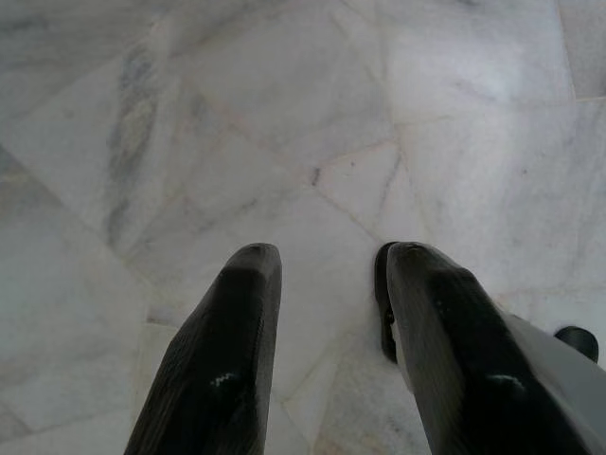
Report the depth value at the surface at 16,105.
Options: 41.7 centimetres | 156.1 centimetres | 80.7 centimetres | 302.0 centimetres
80.7 centimetres
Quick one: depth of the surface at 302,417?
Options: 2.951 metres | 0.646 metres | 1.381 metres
0.646 metres
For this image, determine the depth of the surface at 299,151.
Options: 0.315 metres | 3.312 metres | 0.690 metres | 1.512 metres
0.690 metres
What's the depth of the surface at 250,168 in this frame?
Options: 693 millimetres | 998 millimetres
693 millimetres
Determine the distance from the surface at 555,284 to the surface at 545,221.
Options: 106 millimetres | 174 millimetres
106 millimetres
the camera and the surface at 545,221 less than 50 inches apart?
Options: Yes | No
Yes
